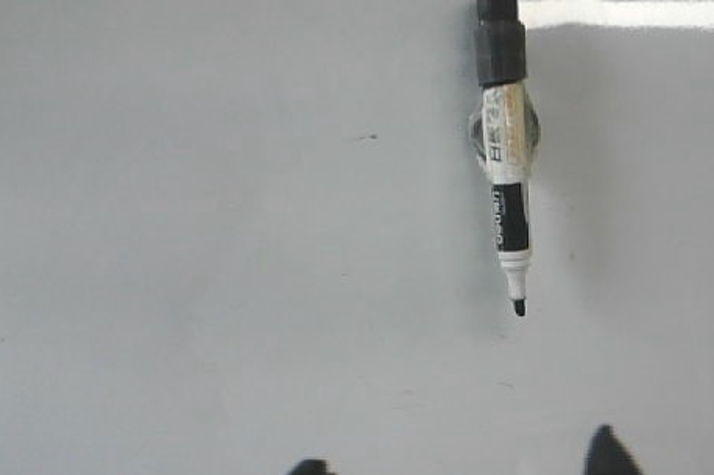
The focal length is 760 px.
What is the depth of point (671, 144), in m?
0.332
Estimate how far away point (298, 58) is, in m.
0.317
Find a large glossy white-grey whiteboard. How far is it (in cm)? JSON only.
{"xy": [236, 279], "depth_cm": 34.8}
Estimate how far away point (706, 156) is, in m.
0.334
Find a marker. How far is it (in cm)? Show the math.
Position in the image: (499, 38)
Edge pixels: (485, 159), (530, 155)
Apparent size = sqrt((530 - 485)**2 + (159 - 155)**2) = 45 px
Physical size ~ 1.8 cm
Depth = focal length * physical size / apparent size = 760 * 1.8 / 45 = 30.4 cm
